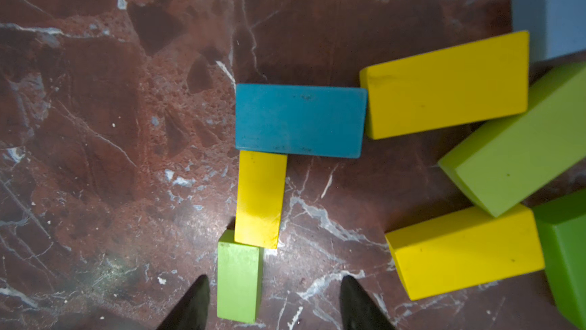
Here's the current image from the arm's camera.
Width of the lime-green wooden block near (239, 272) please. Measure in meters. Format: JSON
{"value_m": 0.026}
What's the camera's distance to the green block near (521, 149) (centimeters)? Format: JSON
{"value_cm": 9.6}
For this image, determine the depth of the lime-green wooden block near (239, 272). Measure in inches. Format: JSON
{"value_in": 5.2}
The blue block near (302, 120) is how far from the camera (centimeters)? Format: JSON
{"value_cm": 10.6}
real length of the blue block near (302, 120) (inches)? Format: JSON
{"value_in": 2.4}
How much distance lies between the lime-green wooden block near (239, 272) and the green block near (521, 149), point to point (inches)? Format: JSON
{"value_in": 5.7}
